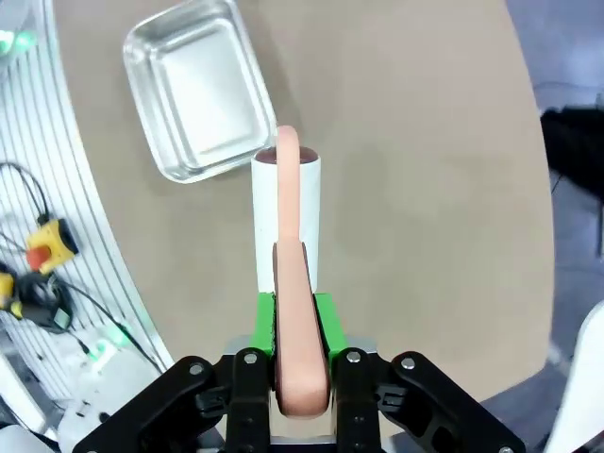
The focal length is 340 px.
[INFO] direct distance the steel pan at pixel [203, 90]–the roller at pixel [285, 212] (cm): 25.4
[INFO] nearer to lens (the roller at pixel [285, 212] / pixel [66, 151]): roller at pixel [285, 212]
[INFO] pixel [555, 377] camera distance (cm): 156.4
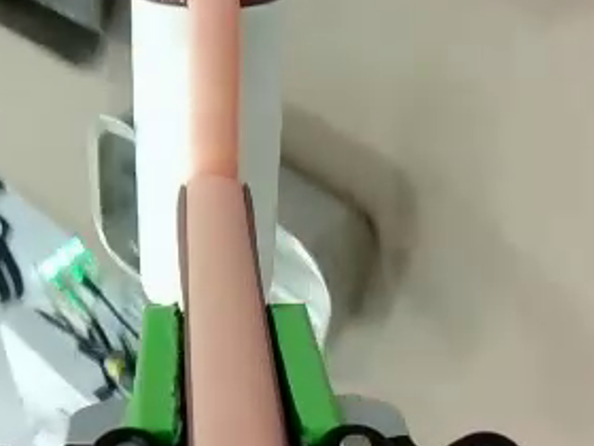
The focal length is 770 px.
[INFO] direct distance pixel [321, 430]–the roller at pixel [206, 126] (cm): 9.3
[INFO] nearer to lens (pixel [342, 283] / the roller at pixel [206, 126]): roller at pixel [206, 126]
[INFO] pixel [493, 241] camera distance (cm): 37.6
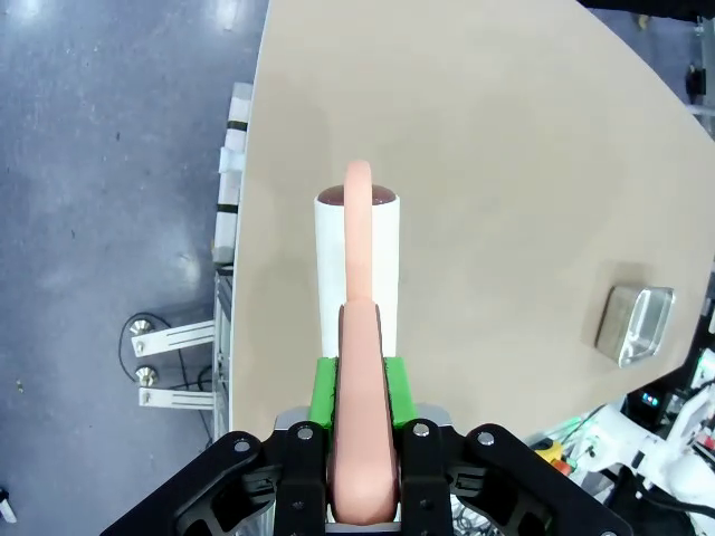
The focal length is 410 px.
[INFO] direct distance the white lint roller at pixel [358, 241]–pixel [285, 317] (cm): 16.7
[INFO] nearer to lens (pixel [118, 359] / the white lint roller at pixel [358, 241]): white lint roller at pixel [358, 241]
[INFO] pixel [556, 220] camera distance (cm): 43.5
